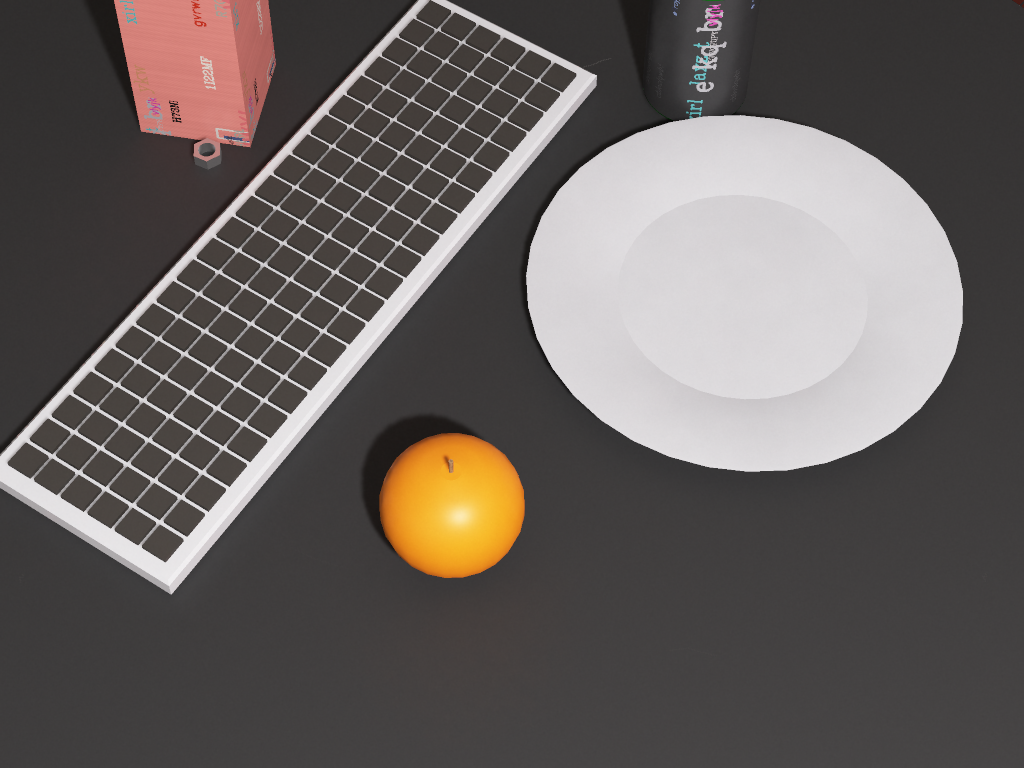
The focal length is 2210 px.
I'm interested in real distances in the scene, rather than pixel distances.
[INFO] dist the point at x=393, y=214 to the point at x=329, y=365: 0.11 m
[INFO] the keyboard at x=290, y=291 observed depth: 1.29 m
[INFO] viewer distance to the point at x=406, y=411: 1.27 m
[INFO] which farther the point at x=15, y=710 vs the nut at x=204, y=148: The nut at x=204, y=148
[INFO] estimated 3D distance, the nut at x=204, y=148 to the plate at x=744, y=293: 0.35 m
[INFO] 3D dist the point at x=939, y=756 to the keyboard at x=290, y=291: 0.45 m
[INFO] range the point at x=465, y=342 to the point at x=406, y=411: 0.06 m
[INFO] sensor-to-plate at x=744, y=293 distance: 1.31 m
